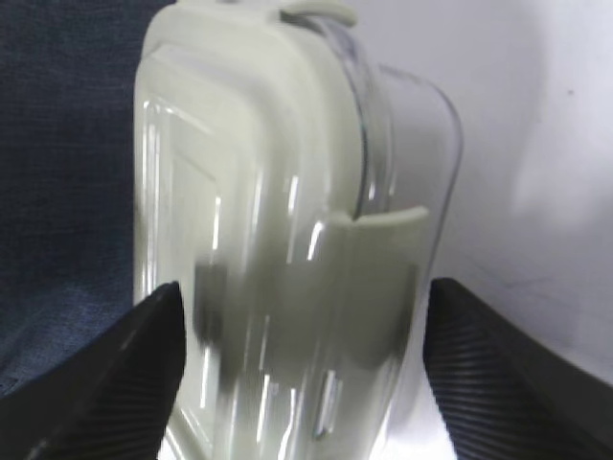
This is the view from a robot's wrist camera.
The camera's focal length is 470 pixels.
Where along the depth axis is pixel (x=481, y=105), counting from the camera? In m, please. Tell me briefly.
Pixel (x=481, y=105) appears at a camera distance of 0.118 m.
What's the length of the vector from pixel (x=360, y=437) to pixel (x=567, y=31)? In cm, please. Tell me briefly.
The vector from pixel (x=360, y=437) to pixel (x=567, y=31) has a length of 9.9 cm.
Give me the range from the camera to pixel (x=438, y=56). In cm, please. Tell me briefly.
The camera sees pixel (x=438, y=56) at a depth of 12.6 cm.
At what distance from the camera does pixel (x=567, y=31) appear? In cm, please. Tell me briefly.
Pixel (x=567, y=31) lies at roughly 10.0 cm from the camera.
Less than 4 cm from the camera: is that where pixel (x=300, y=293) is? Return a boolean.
false
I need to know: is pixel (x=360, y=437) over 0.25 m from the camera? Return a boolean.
false
